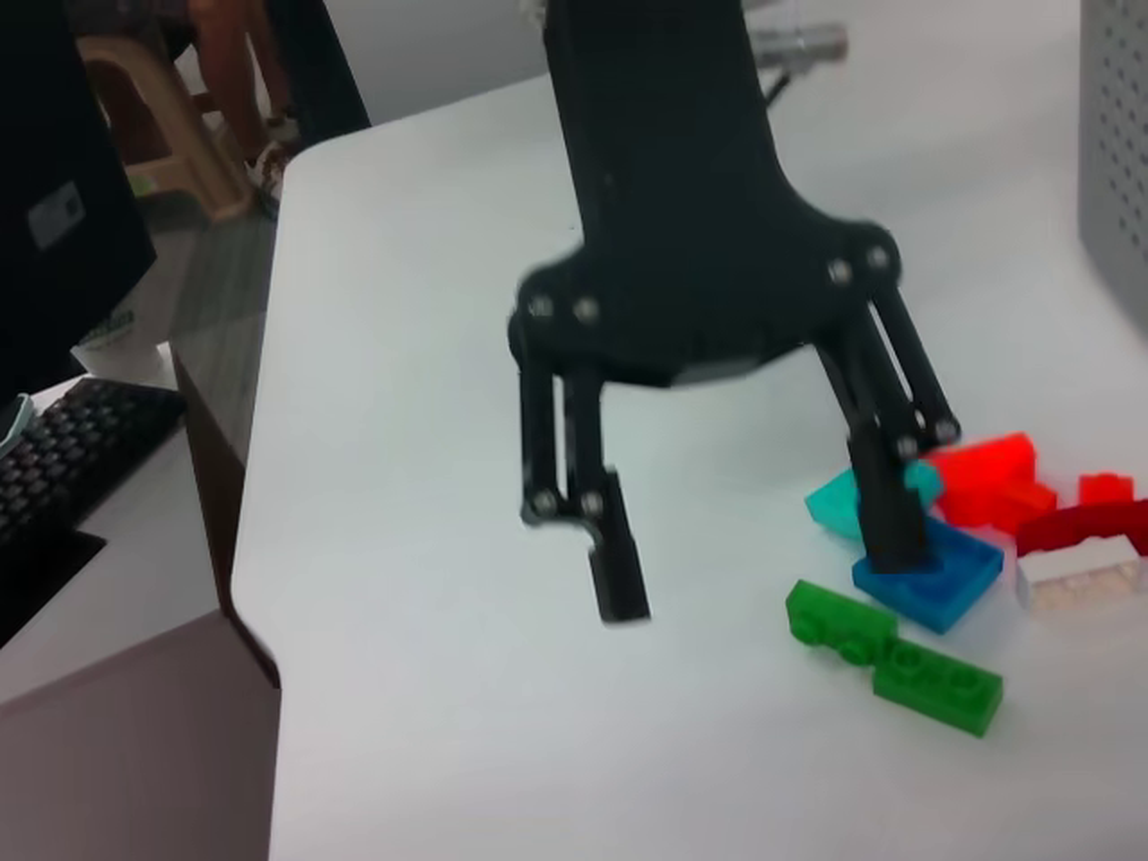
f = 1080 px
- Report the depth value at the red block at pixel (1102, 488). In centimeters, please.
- approx. 34 cm
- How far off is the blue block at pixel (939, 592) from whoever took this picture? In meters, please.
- approx. 0.33 m
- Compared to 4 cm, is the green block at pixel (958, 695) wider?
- nope
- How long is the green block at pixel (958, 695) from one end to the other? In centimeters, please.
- approx. 3 cm
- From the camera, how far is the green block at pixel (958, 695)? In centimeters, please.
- approx. 30 cm
